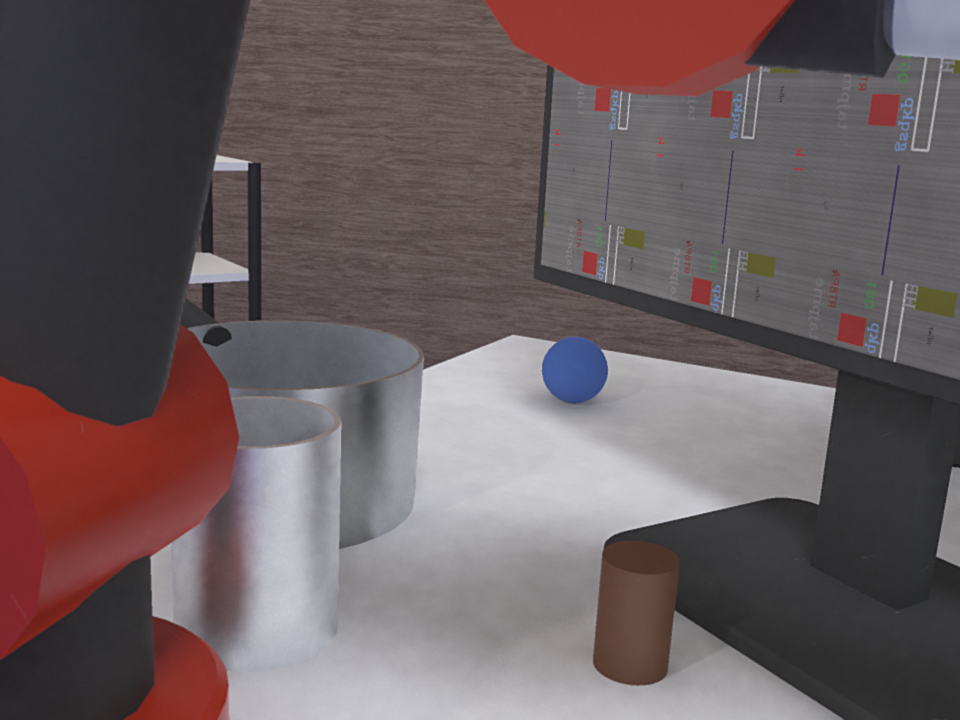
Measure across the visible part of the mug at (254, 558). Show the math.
Physical span ≈ 12.6 cm
Endpoints: (253, 671), (257, 396)
Apparent span = √((257 - 253)² + (671 - 396)²) = 275 px
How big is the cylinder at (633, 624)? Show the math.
Physical span ≈ 6.2 cm
Endpoints: (627, 684), (642, 542)
Apparent span = √((642 - 627)² + (684 - 542)²) = 143 px
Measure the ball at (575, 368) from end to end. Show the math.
Physical span ≈ 5.5 cm
Endpoints: (575, 337), (575, 402)
Apparent span = 402 - 337 = 65 px
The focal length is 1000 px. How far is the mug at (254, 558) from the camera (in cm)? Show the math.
Depth = focal length × physical span / apparent span = 1000 × 12.6 / 275 = 45.8 cm
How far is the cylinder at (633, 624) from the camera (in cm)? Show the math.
Depth = focal length × physical span / apparent span = 1000 × 6.2 / 143 = 43.4 cm
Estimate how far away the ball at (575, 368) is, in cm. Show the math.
Depth = focal length × physical span / apparent span = 1000 × 5.5 / 65 = 84.6 cm
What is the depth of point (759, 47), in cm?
27.7
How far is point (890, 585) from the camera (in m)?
0.501
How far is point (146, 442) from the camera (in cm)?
31.8
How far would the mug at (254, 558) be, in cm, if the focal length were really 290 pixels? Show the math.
Depth = focal length × physical span / apparent span = 290 × 12.6 / 275 = 13.3 cm
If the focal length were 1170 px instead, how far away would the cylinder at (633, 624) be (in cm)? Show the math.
Depth = focal length × physical span / apparent span = 1170 × 6.2 / 143 = 50.7 cm
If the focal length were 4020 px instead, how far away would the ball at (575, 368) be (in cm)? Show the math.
Depth = focal length × physical span / apparent span = 4020 × 5.5 / 65 = 340.2 cm
